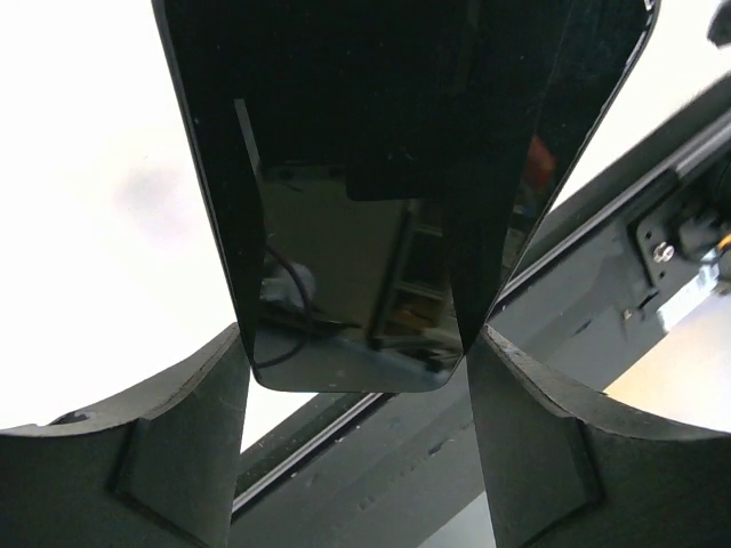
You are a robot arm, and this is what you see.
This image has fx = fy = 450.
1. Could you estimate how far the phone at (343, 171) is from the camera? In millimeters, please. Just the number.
80
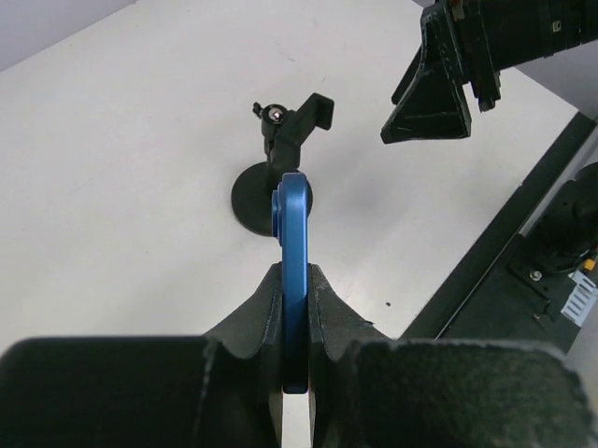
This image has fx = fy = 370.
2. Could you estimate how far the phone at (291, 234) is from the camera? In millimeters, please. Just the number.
111
